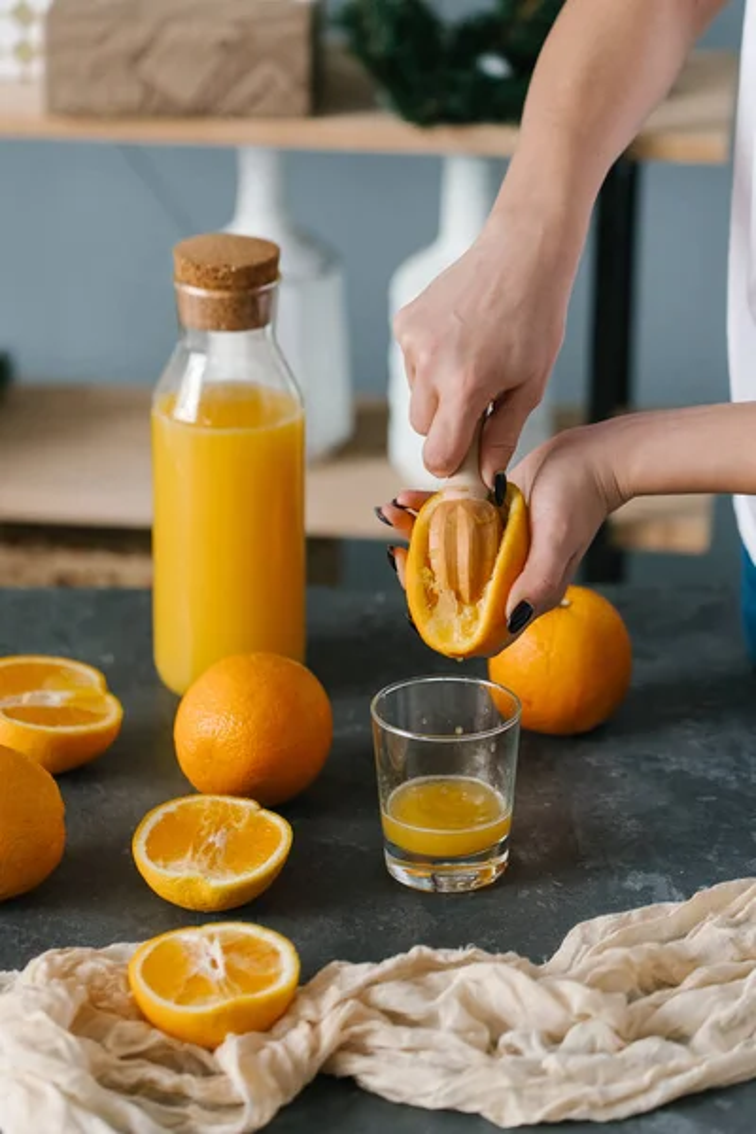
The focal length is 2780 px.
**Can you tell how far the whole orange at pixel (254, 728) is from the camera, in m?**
1.39m

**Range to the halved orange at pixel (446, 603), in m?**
1.38m

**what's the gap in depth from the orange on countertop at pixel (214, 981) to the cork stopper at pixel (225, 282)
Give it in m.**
0.22m

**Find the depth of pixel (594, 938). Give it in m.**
1.29m

